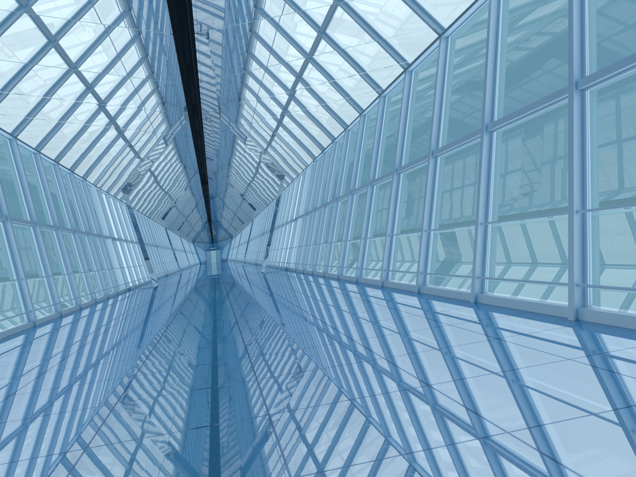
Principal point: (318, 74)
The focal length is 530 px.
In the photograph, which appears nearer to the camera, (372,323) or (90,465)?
(90,465)

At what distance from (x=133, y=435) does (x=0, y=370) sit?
3.90 meters

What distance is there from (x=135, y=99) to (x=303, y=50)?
3257 millimetres

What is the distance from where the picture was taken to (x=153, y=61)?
24.4 ft

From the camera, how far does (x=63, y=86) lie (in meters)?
8.97

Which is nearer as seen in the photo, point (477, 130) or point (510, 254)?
point (477, 130)

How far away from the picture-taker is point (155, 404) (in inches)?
143

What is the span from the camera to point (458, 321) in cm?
546

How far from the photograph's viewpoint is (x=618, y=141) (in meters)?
44.3

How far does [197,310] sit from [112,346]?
135 inches

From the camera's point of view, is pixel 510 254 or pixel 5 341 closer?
pixel 5 341

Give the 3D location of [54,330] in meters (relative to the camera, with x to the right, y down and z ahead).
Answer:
(-4.69, 4.56, 9.37)

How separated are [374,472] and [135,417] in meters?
1.94

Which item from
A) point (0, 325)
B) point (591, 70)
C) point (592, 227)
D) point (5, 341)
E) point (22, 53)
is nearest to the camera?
point (22, 53)

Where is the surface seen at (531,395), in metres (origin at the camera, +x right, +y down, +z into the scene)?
(1.18, 1.76, 2.89)

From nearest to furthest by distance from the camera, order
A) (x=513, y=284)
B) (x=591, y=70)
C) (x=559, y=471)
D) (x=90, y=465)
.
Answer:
(x=559, y=471) < (x=90, y=465) < (x=513, y=284) < (x=591, y=70)

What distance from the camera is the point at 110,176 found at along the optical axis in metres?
19.7

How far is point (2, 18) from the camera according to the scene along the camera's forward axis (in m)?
6.41

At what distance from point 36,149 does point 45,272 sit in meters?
3.81

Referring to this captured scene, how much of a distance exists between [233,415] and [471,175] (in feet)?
109

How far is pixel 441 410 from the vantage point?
282 centimetres

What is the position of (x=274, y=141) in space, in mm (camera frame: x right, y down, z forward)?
(-1298, 1995, 15592)

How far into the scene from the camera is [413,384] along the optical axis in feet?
11.1
